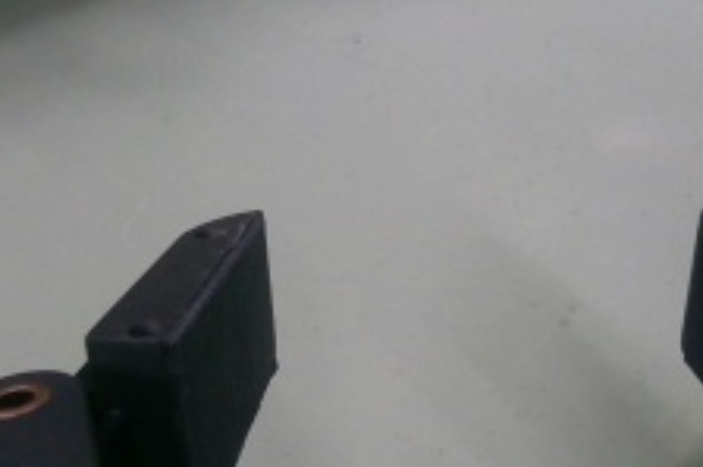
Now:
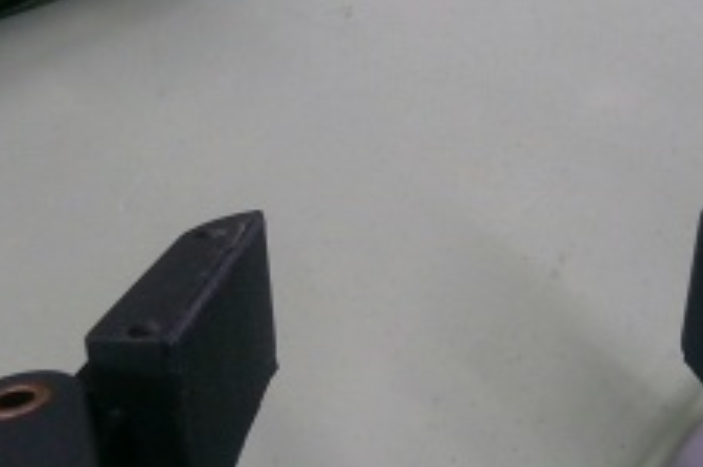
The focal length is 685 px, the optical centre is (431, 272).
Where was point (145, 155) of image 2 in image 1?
[150, 182]
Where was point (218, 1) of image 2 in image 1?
[226, 24]
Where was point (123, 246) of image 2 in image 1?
[125, 276]
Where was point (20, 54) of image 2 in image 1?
[27, 74]
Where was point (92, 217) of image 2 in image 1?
[95, 245]
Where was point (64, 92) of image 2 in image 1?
[70, 114]
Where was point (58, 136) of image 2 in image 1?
[62, 159]
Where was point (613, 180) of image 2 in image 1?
[626, 224]
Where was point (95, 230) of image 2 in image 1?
[97, 259]
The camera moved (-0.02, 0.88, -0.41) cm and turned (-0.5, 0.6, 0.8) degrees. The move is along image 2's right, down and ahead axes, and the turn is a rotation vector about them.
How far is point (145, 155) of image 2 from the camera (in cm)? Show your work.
In image 1: (150, 182)
Lens distortion: small
Corrected for the turn = (150, 182) rotated by (0.5, -0.6, -0.8) degrees = (140, 180)
Shift in y = 180 - 155 = 25 px
Pixels from centre = 180 - 272 = -92 px
Depth = (focal length * move down - pixels from centre * move ahead) / shift = (685 * 0.88 - (-92) * (-0.41)) / 25 = (602.8 - 37.72) / 25 = 565.08 / 25 = 22.6 cm
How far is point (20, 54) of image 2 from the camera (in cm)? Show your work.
In image 1: (27, 74)
Lens distortion: small
Corrected for the turn = (27, 74) rotated by (0.5, -0.6, -0.8) degrees = (13, 72)
Shift in y = 72 - 54 = 18 px
Pixels from centre = 72 - 272 = -200 px
Depth = (focal length * move down - pixels from centre * move ahead) / shift = (685 * 0.88 - (-200) * (-0.41)) / 18 = (602.8 - 82) / 18 = 520.8 / 18 = 28.9 cm
